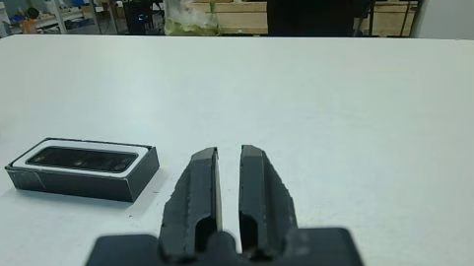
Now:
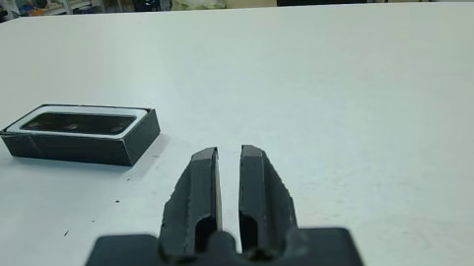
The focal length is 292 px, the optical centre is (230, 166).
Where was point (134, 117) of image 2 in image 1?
[136, 155]
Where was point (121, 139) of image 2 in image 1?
[125, 178]
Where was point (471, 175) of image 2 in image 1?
[441, 219]
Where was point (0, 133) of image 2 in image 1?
[6, 168]
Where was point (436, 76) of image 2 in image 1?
[413, 117]
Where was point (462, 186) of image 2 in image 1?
[433, 230]
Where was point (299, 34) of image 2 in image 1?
[288, 68]
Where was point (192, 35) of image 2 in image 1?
[187, 64]
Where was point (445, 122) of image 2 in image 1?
[420, 165]
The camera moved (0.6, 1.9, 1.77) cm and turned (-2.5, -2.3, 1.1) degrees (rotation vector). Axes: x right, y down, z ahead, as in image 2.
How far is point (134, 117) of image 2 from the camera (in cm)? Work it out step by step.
Same point in image 1: (136, 155)
Lens distortion: small
Without the rotation = (136, 155) rotated by (2.5, 2.3, -1.1) degrees = (148, 144)
Shift in y = 144 - 117 = 27 px
Pixels from centre = 144 - 166 = -22 px
Depth = (focal length * move down - pixels from centre * move ahead) / shift = (292 * 1.9 - (-22) * 1.77) / 27 = (554.8 - (-38.94)) / 27 = 593.74 / 27 = 22.0 cm
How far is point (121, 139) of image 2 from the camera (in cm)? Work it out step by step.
Same point in image 1: (125, 178)
Lens distortion: small
Without the rotation = (125, 178) rotated by (2.5, 2.3, -1.1) degrees = (138, 167)
Shift in y = 167 - 139 = 28 px
Pixels from centre = 167 - 166 = 1 px
Depth = (focal length * move down - pixels from centre * move ahead) / shift = (292 * 1.9 - 1 * 1.77) / 28 = (554.8 - 1.77) / 28 = 553.03 / 28 = 19.8 cm
